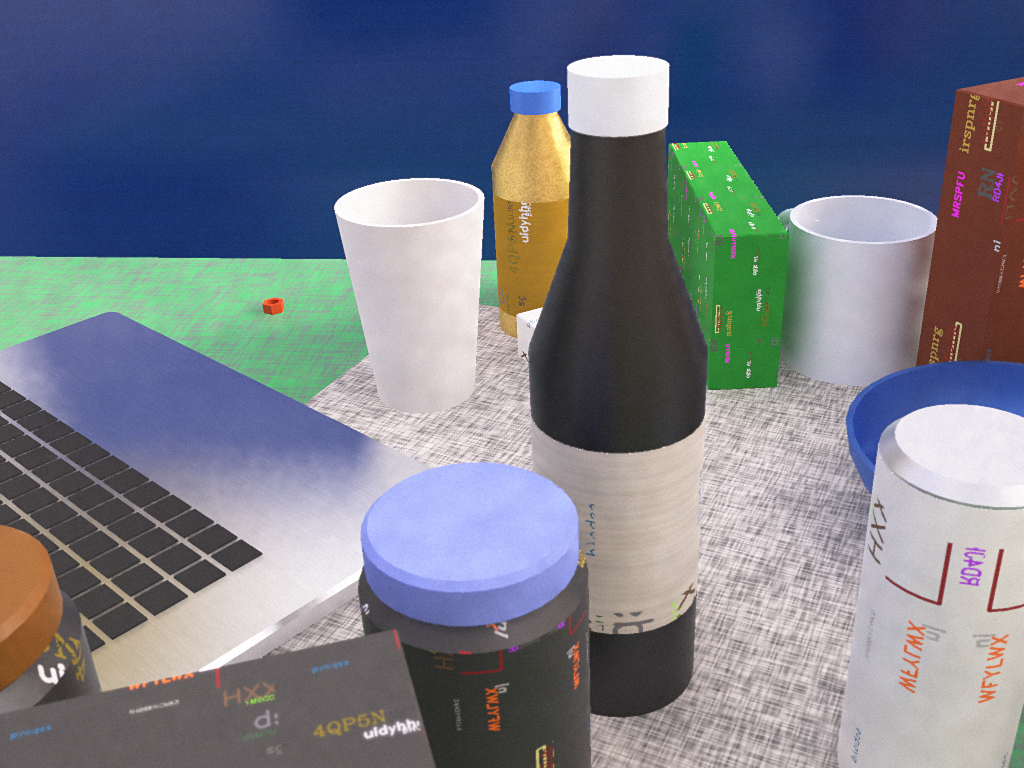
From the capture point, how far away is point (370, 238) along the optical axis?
0.56 metres

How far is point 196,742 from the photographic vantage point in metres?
0.18

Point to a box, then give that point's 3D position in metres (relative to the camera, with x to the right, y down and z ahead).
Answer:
[728,262], at (0.116, -0.065, 0.587)

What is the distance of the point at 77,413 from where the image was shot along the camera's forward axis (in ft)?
1.99

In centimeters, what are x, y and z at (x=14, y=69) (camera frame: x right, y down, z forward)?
(-44.4, -28.1, 97.5)

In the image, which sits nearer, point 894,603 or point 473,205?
point 894,603

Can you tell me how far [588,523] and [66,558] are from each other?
0.26 meters

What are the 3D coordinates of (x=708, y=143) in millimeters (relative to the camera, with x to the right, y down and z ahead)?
(132, -161, 732)

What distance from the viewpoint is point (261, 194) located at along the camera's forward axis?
1.00 meters

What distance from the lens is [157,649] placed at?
432 mm

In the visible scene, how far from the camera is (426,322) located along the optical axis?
0.58 meters

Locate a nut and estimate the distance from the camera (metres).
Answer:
(273,306), 0.743 metres

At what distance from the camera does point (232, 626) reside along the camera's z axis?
1.451ft

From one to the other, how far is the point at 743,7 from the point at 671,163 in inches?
8.83

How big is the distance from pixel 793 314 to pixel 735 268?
6.3 centimetres

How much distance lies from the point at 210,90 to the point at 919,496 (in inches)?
31.99

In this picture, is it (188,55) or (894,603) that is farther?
(188,55)

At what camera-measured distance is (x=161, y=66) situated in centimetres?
95.6

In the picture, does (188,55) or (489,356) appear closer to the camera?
(489,356)
